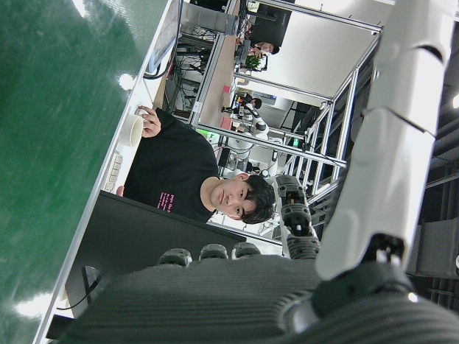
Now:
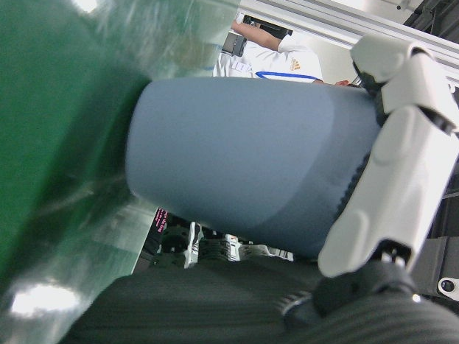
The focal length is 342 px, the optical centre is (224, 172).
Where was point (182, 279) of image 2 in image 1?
on the gripper
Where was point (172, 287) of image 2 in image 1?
on the gripper
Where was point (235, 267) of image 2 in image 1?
on the gripper
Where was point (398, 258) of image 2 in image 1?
on the gripper
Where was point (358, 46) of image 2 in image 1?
moved
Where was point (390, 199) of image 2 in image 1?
moved
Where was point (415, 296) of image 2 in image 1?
on the gripper
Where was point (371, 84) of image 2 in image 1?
on the gripper
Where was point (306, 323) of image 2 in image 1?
on the gripper
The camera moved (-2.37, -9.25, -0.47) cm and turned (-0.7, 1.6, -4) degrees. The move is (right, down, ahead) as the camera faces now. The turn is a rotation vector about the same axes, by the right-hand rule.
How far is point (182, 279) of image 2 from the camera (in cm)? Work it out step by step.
Same point in image 1: it moves with the camera, so can't triangulate
Depth: about 9.8 cm
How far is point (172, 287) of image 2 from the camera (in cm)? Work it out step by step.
Same point in image 1: it moves with the camera, so can't triangulate
Depth: about 9.6 cm
